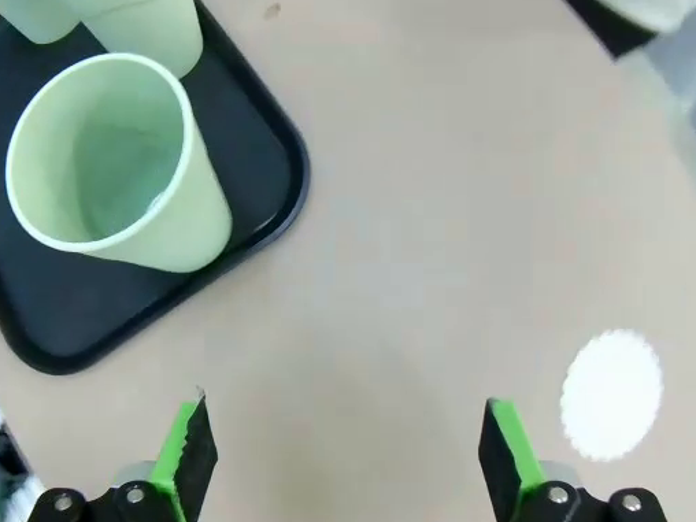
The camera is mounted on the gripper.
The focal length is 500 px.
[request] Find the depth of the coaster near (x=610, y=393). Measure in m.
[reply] 0.340 m
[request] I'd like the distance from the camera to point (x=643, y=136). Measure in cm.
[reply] 37.4 cm
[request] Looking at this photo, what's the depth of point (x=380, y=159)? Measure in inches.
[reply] 13.9 in
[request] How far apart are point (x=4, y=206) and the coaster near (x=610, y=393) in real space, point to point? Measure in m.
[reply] 0.500 m
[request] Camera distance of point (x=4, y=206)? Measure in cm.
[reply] 33.0 cm
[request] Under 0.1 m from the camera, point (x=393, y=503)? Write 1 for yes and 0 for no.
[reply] 0
